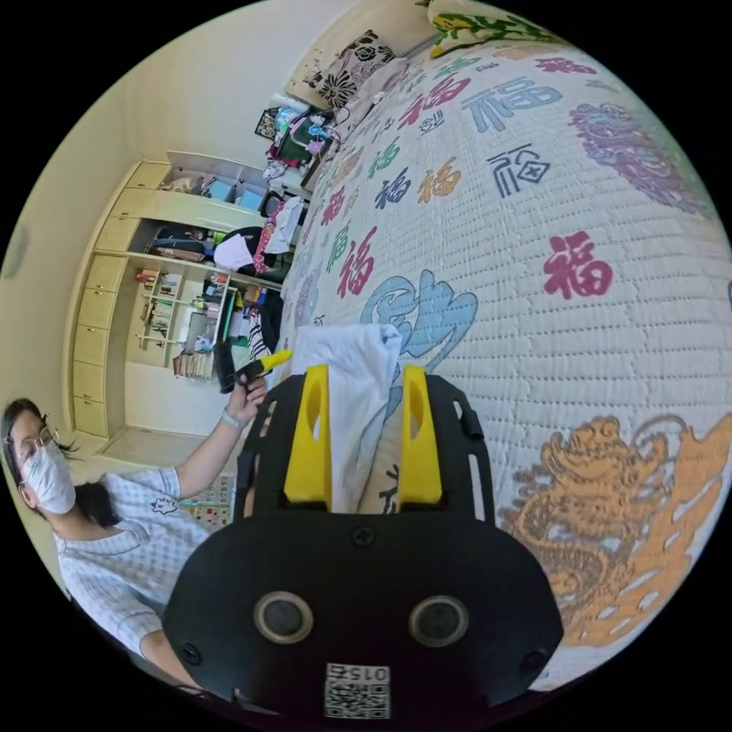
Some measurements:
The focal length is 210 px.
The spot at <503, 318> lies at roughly 11.9 cm from the camera.
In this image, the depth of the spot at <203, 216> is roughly 142.8 cm.
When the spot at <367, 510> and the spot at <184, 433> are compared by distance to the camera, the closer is the spot at <367, 510>.
